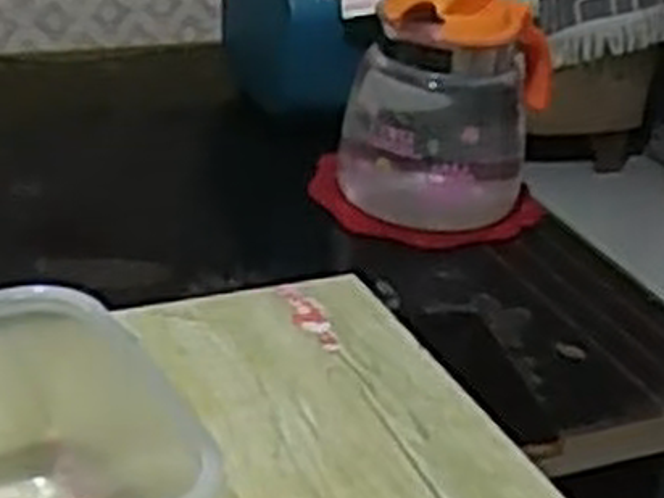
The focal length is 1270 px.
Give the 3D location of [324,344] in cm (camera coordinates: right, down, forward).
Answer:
(-0.4, 5.1, 68.2)

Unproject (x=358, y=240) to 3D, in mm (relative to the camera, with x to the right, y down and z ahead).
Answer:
(22, -7, 1019)

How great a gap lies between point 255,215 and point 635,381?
511 millimetres

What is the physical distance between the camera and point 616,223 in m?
2.228

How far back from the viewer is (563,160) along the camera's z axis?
6.988ft

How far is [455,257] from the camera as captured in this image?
999 mm

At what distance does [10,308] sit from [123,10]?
3.934 feet

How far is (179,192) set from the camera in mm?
2442

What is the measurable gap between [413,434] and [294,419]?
5.9 cm

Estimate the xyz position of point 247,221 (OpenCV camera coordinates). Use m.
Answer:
(-0.085, -0.028, 1.286)

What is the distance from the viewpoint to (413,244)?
0.971 metres

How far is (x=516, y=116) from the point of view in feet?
3.312

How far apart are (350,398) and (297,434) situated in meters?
0.042

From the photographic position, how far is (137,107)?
2.418 metres

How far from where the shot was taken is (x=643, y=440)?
817 mm

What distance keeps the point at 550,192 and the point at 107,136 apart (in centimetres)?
86.8

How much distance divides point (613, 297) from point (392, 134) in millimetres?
210

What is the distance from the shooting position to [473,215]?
3.389ft
